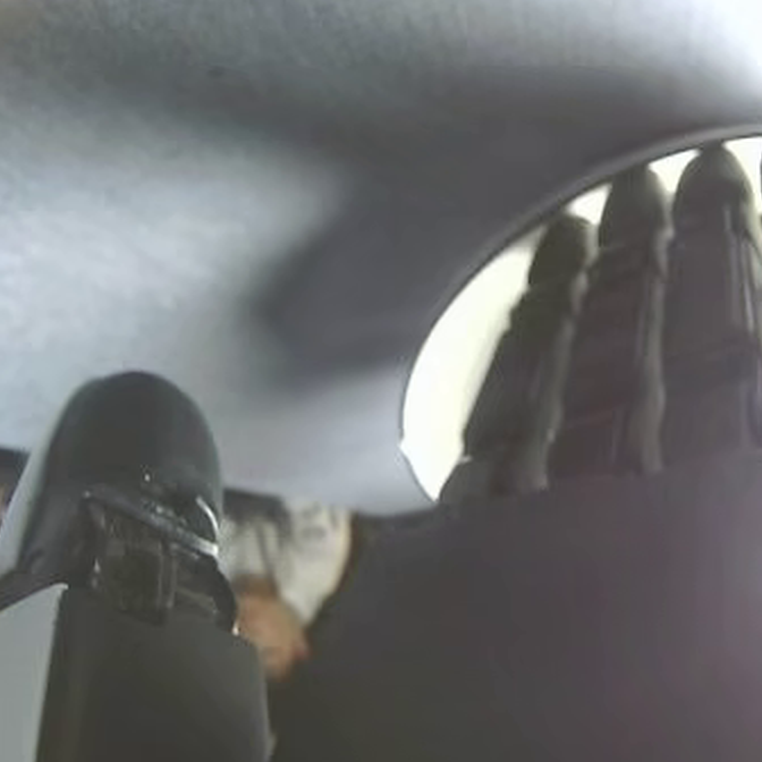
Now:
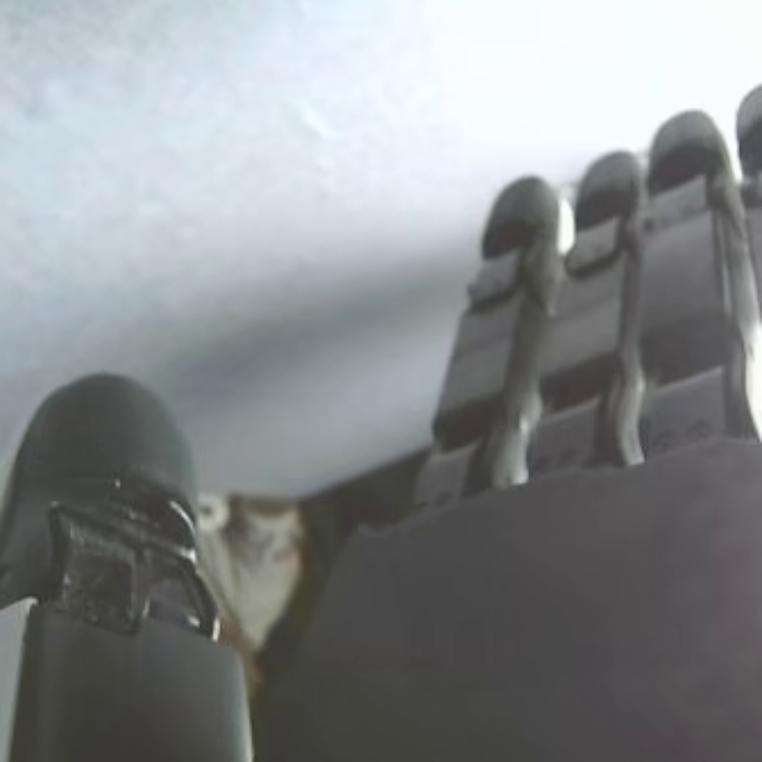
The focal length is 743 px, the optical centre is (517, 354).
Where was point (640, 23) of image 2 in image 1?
out of view
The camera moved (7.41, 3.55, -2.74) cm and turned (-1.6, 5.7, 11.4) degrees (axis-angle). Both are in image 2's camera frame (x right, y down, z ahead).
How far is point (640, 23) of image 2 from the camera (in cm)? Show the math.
In image 1: out of view, so can't triangulate
Depth by eye ≈ 29.8 cm
